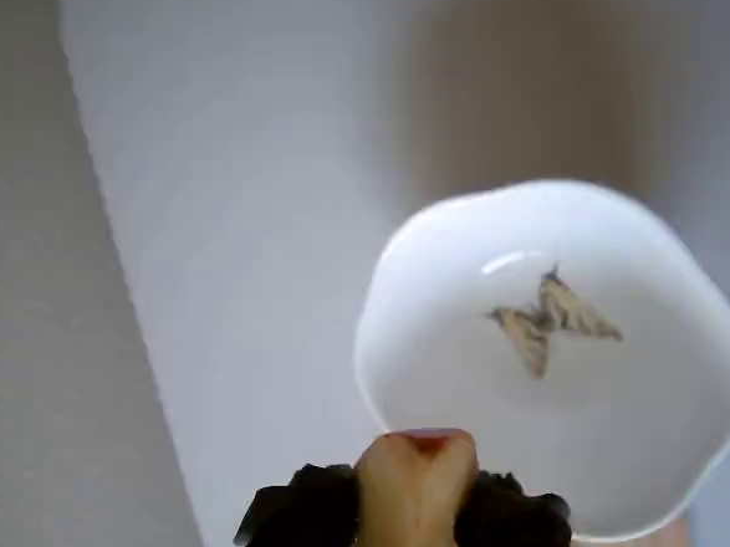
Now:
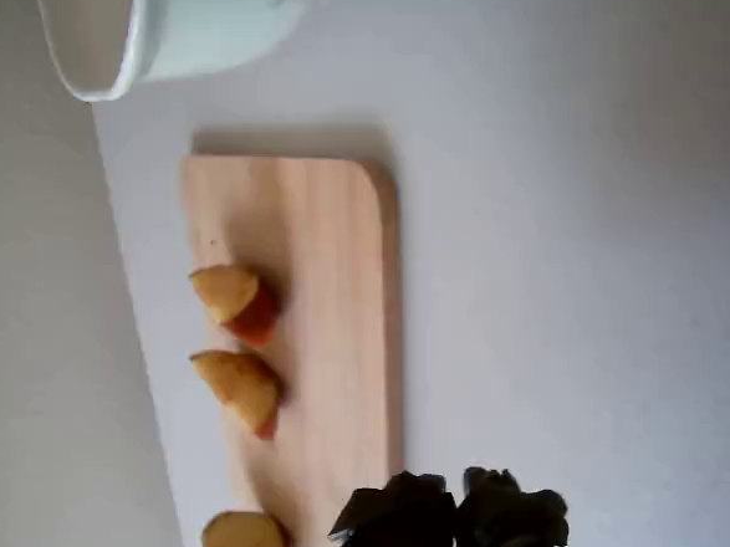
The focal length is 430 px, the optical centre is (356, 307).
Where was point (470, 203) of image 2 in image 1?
out of view
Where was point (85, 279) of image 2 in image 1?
[201, 522]
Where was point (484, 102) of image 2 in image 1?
out of view
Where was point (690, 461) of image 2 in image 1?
out of view
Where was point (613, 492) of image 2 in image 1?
out of view
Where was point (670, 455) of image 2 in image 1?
out of view
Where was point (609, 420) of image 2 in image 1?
out of view
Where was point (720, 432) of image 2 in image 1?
out of view
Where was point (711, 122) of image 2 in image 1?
out of view
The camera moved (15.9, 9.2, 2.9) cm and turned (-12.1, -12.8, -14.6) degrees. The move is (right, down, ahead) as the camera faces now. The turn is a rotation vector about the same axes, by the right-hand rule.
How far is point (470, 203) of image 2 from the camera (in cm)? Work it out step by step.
In image 1: out of view, so can't triangulate
Estimated depth ≈ 12.1 cm
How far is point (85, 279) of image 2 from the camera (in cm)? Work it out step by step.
In image 1: (201, 522)
Lens distortion: small
With the camera's turn undone = (201, 522) rotated by (12.1, 12.8, 14.6) degrees = (277, 382)
Disparity in x = 277 - 85 = 192 px
Pixels from centre = 277 - 356 = -79 px
Depth = (focal length × move right - pixels from centre × move ahead) / disparity = (430 × 15.9 - (-79) × 2.9) / 192 = (6837 - (-229.1)) / 192 = 7066.1 / 192 = 36.8 cm
